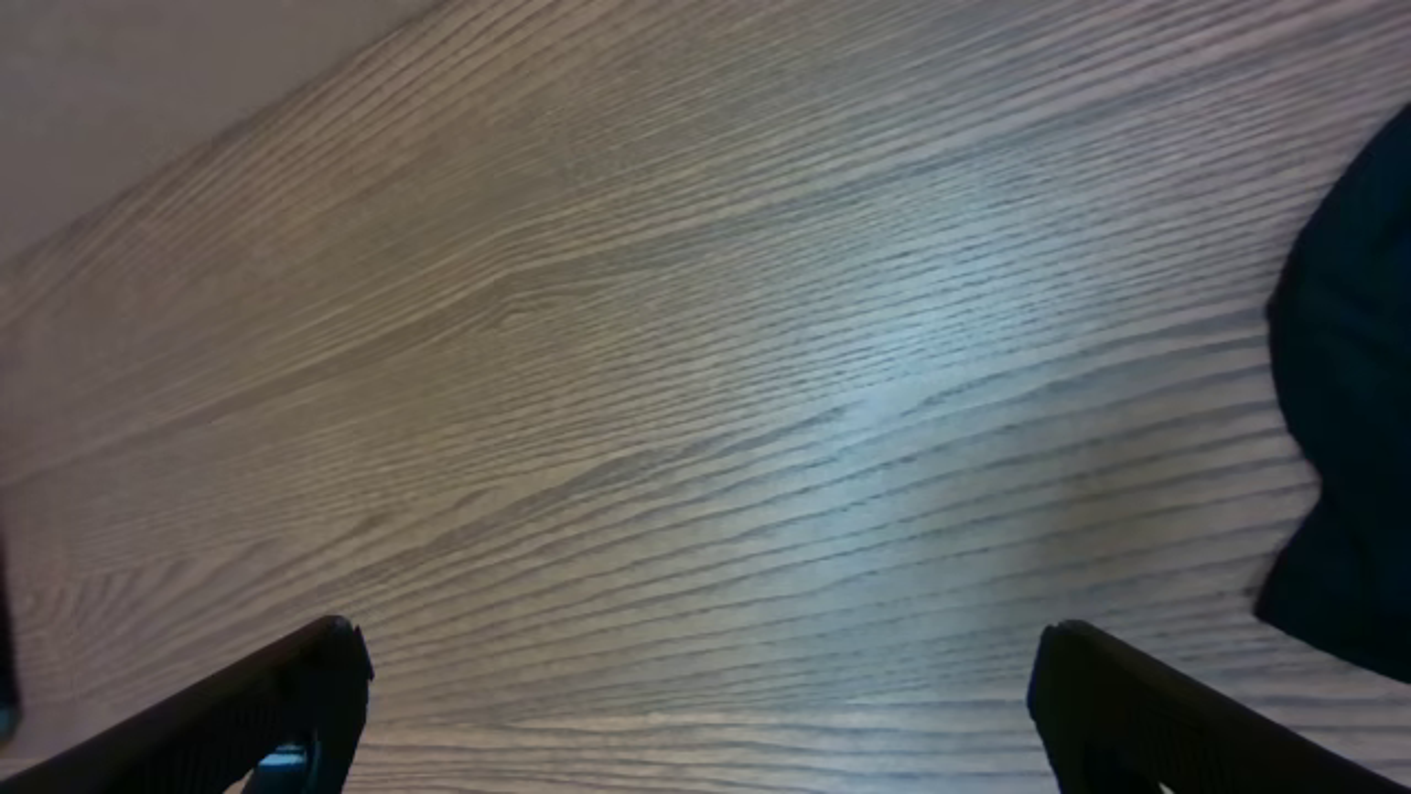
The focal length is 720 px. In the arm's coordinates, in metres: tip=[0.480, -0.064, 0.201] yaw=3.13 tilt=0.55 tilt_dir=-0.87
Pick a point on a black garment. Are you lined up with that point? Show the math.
Black garment: pixel (1334, 596)
Spot straight below the gripper: (894, 473)
Offset right in the picture ~ 0.140 m
Offset up in the picture ~ -0.031 m
Picture right, in the arm's axes = (cos(yaw), sin(yaw)) = (cos(3.13), sin(3.13)) = (-1.000, 0.012)
Picture up, in the arm's axes = (-sin(yaw), cos(yaw)) = (-0.012, -1.000)
Move = offset right * picture right + offset up * picture up = 0.140 * (-1.000, 0.012) + (-0.031) * (-0.012, -1.000) = (-0.140, 0.033) m
Target = tip + move = (0.480, -0.064) + (-0.140, 0.033) = (0.340, -0.031) m
Length of the move = sqrt((-0.140)**2 + 0.033**2) = 0.144 m
Lined up (within 0.02 m)? 0.144 >= 0.02, so no
